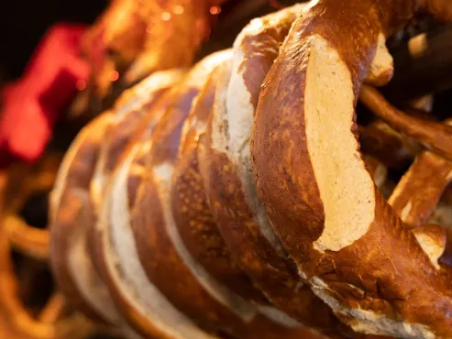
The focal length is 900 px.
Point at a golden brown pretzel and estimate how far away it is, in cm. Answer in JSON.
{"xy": [242, 190], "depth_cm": 38.8}
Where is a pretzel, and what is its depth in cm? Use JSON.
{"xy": [178, 255], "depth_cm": 44.0}
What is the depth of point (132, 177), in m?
0.47
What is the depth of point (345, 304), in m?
0.36
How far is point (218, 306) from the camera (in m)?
0.44
